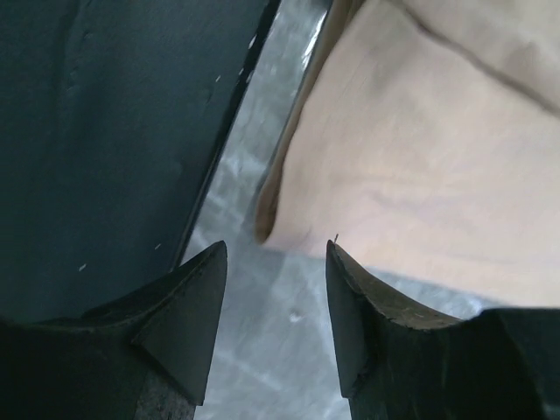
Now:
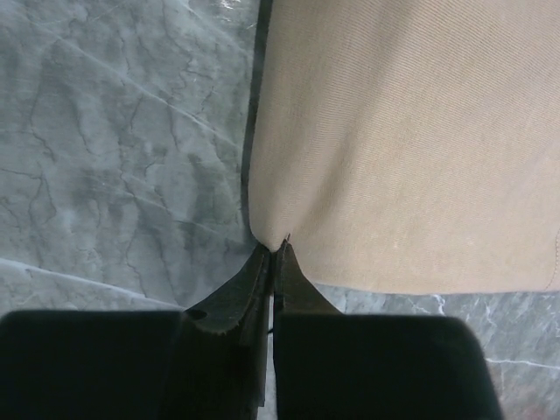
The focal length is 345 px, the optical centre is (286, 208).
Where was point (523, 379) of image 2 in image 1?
out of view
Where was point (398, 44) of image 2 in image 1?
out of view
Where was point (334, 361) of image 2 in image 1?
on the gripper
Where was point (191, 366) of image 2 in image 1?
on the gripper
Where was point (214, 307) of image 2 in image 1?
on the gripper
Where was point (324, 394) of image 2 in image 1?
on the gripper
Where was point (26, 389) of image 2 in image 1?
on the gripper
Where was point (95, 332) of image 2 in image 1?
on the gripper
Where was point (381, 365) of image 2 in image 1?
on the gripper
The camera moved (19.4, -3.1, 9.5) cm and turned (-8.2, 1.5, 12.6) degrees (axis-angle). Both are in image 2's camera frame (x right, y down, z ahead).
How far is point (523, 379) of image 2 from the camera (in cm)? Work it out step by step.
Same point in image 1: out of view, so can't triangulate
Estimated depth ~ 29.5 cm
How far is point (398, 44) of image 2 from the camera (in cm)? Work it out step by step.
Same point in image 1: out of view, so can't triangulate
Estimated depth ~ 11.8 cm
